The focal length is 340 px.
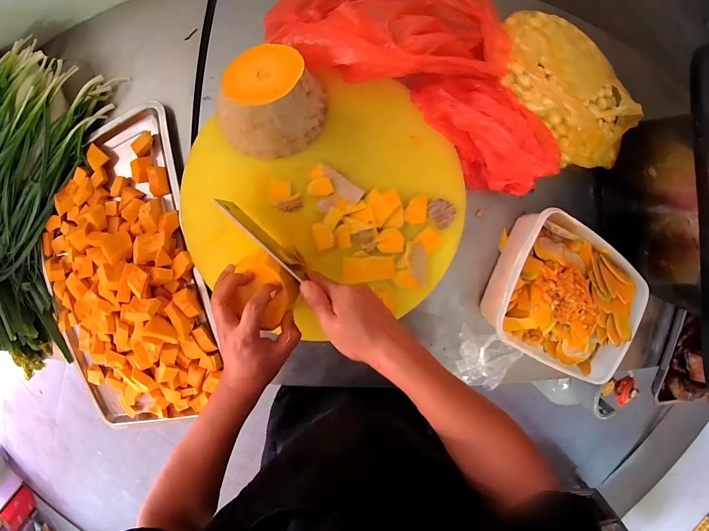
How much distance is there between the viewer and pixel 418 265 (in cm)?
48.7

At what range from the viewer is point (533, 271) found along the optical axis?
453mm

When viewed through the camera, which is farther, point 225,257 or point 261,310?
point 225,257

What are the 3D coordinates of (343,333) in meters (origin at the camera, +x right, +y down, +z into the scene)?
(-0.012, 0.071, 0.352)

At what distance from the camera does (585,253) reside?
46.3 centimetres

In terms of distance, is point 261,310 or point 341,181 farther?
point 341,181

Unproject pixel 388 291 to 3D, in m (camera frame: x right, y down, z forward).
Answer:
(0.050, 0.039, 0.501)

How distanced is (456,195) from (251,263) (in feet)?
0.976

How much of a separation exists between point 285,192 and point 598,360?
0.635 metres

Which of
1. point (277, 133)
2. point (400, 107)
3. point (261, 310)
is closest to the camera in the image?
point (261, 310)

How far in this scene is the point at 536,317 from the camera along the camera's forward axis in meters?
0.441

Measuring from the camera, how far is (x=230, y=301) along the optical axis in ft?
1.177

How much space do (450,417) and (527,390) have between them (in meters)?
1.354

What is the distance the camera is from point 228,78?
33.4cm

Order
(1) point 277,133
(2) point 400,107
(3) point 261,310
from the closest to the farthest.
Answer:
(3) point 261,310, (1) point 277,133, (2) point 400,107

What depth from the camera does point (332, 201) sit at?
1.507 ft

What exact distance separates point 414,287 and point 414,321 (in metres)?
0.087

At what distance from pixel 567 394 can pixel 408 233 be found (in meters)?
0.874

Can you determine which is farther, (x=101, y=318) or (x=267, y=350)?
(x=101, y=318)

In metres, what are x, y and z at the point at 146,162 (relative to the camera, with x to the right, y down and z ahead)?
(-0.343, -0.183, 0.473)

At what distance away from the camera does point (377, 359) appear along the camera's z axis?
1.129ft

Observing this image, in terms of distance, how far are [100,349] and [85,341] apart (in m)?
0.081

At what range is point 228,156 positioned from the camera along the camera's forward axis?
43.9cm
